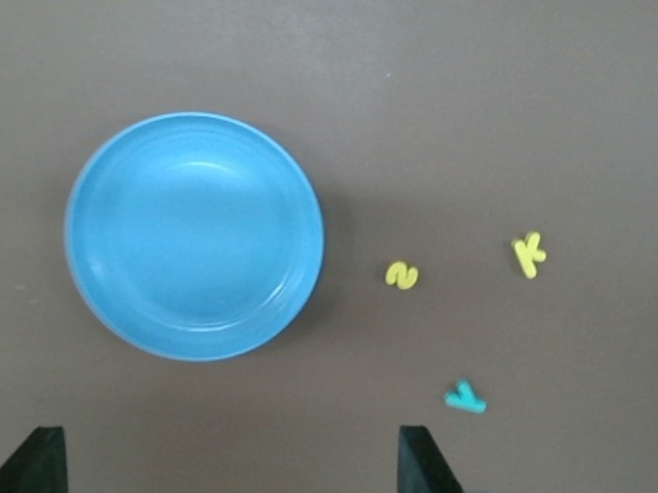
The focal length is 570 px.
Before I do anything, I need to know how wide the blue plate is. My estimate is 19.8 cm.
